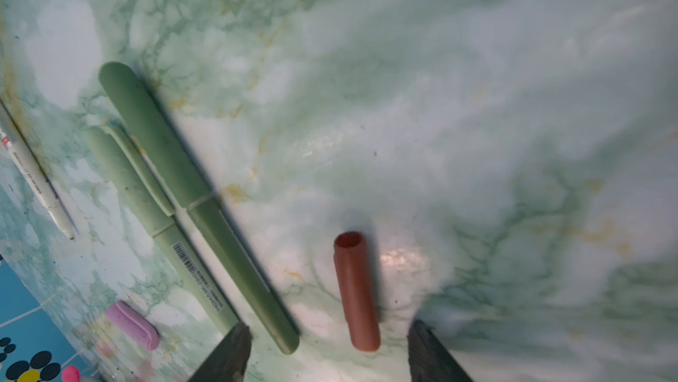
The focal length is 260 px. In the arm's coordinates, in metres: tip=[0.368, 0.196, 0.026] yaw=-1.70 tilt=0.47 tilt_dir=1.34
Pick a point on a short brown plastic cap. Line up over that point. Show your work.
Short brown plastic cap: at (356, 291)
Spot straight below the gripper: (342, 304)
Offset right in the image ≈ 0.009 m
Offset up in the image ≈ 0.018 m
Image right, in the arm's axes = (cos(yaw), sin(yaw)) = (cos(-1.70), sin(-1.70)) = (-0.129, -0.992)
Image up, in the arm's axes = (-sin(yaw), cos(yaw)) = (0.992, -0.129)
Move = offset right * image right + offset up * image up = 0.009 * (-0.129, -0.992) + 0.018 * (0.992, -0.129) = (0.017, -0.011) m
Target = tip + move = (0.368, 0.196) + (0.017, -0.011) = (0.385, 0.185) m
Distance to move = sqrt(0.017^2 + (-0.011)^2) = 0.02025 m
Lined up already (within 0.02 m)? 0.02025 >= 0.02, so no
